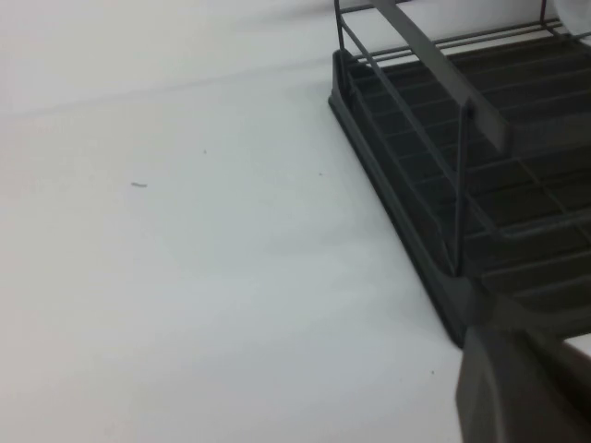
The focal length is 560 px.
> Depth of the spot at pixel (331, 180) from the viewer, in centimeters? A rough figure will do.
41 centimeters.
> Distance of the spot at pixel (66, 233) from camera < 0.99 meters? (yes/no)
Yes.
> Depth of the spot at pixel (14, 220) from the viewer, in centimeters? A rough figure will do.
42 centimeters.
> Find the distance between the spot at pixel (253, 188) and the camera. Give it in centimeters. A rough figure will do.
42 centimeters.
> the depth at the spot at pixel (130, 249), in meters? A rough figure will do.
0.38 meters.
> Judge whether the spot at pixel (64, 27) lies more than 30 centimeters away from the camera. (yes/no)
Yes.
